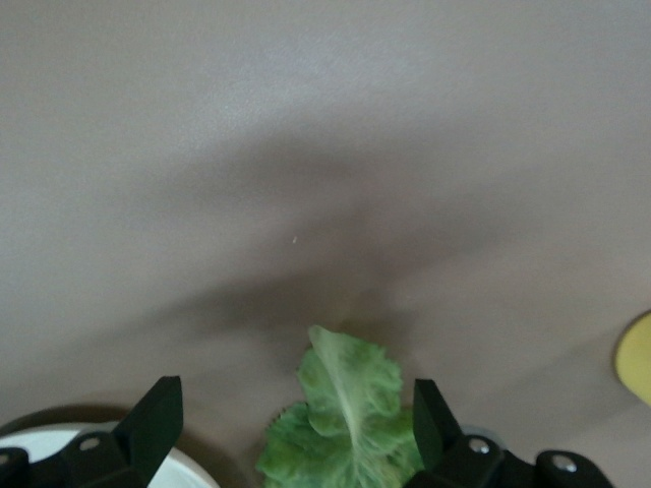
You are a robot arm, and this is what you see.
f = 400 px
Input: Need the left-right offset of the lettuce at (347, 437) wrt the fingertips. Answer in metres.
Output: Right: 0.023 m
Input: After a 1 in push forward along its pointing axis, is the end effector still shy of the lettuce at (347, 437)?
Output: Yes
